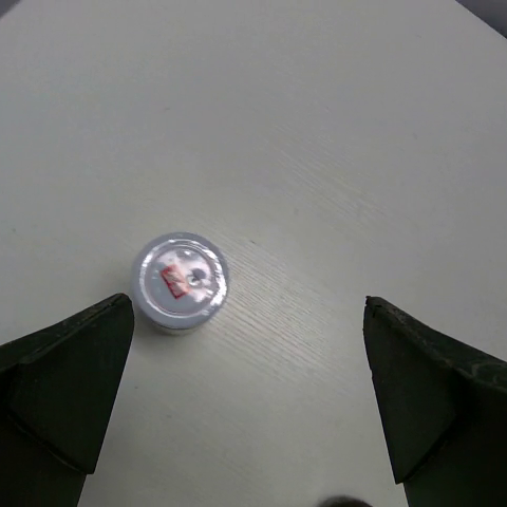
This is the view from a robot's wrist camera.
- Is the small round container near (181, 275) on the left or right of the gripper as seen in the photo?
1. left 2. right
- 1.
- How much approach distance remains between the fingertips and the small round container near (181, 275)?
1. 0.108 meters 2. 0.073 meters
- 2.
